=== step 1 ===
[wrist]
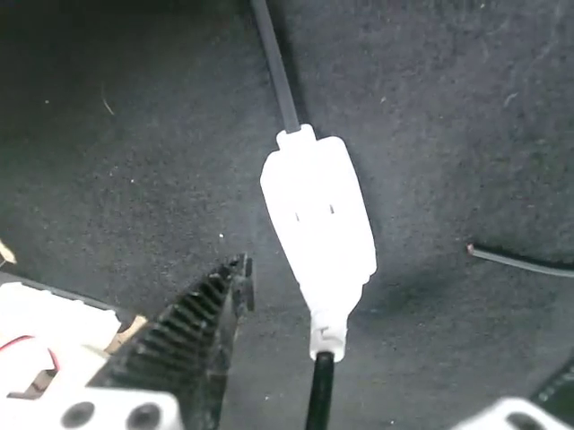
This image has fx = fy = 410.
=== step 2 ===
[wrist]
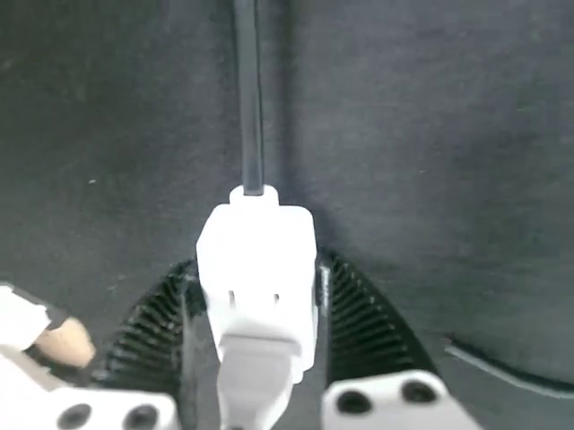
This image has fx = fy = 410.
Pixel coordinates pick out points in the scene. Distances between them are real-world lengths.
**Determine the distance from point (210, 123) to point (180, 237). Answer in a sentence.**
The distance from point (210, 123) to point (180, 237) is 4.5cm.

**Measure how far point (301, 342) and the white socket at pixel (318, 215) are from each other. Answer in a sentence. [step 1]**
The actual distance between point (301, 342) and the white socket at pixel (318, 215) is close to 8.4cm.

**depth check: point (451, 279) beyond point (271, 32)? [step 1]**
Yes.

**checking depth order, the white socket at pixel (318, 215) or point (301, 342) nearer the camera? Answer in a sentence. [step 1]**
From the camera's viewpoint, the closer of the white socket at pixel (318, 215) and point (301, 342) is the white socket at pixel (318, 215).

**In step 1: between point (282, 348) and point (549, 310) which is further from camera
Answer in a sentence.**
Of the pair point (282, 348) and point (549, 310), the one farther out is point (282, 348).

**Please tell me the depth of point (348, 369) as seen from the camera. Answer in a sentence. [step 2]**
The camera is separated from point (348, 369) by 8.4cm.

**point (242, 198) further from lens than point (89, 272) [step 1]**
No.

